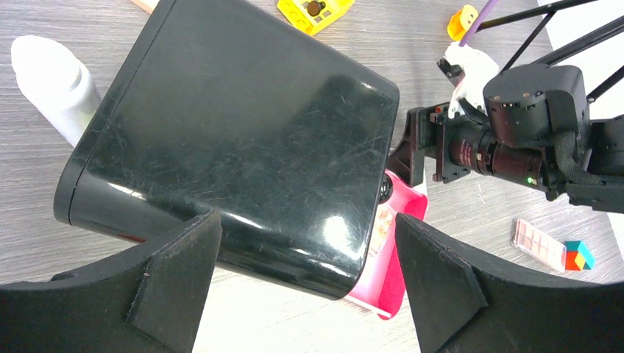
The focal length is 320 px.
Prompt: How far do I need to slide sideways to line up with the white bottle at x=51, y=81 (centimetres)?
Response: 17.4 centimetres left.

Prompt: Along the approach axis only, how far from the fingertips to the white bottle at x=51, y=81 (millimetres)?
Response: About 105 millimetres.

